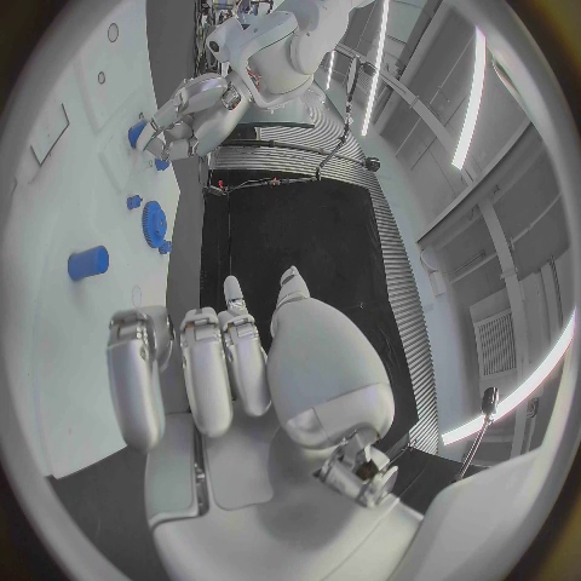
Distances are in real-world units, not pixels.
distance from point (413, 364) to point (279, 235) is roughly 141.9 centimetres
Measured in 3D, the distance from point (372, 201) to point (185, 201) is 156.7 centimetres.
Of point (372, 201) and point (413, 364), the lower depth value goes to point (413, 364).
